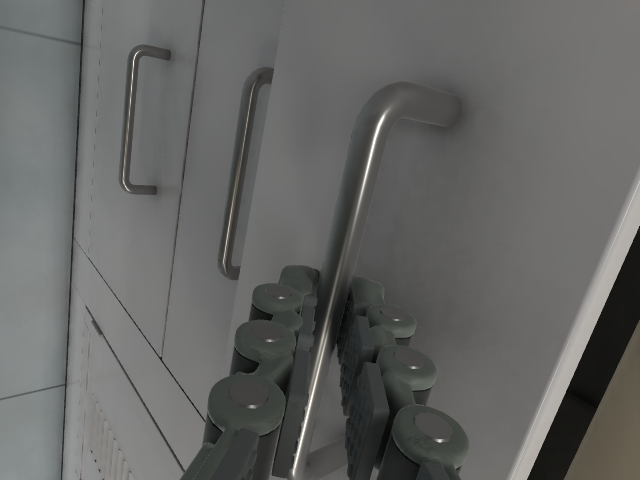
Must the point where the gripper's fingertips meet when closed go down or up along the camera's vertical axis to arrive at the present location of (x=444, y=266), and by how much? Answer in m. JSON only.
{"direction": "up", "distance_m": 0.018}

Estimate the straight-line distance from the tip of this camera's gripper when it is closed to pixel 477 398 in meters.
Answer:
0.054

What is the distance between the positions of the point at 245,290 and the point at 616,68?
191 millimetres

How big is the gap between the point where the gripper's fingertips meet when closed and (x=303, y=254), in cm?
6.8

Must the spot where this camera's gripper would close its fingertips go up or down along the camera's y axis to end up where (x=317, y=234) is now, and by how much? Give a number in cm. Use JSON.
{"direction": "up", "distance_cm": 3.0}

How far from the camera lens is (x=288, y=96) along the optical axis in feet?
0.701

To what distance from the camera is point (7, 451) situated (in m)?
0.843

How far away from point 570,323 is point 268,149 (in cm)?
15.5

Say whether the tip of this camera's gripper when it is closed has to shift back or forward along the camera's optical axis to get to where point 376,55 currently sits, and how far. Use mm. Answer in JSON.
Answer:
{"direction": "forward", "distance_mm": 25}

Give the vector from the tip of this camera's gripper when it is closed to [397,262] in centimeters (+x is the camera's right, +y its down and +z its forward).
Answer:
(2.6, -1.9, 2.2)

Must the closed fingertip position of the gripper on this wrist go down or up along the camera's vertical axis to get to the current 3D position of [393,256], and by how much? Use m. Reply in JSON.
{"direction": "up", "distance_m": 0.021}

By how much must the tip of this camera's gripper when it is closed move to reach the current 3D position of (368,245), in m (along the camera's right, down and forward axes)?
(0.017, -0.025, 0.033)

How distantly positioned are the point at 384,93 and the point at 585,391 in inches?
23.46

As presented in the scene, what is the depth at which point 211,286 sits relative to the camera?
0.412 m

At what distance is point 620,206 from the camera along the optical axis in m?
0.115

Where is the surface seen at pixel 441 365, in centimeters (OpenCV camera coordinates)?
(4.2, 4.3, 15.7)

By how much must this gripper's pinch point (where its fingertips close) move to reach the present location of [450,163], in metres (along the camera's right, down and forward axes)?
(0.041, -0.052, 0.004)

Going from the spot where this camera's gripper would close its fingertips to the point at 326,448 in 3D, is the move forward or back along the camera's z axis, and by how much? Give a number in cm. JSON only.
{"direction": "forward", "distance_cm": 3.5}

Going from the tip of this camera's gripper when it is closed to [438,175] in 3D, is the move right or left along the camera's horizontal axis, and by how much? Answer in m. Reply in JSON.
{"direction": "right", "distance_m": 0.038}

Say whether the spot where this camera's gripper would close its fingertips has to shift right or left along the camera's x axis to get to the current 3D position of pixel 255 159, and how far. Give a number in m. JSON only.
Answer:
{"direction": "left", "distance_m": 0.052}
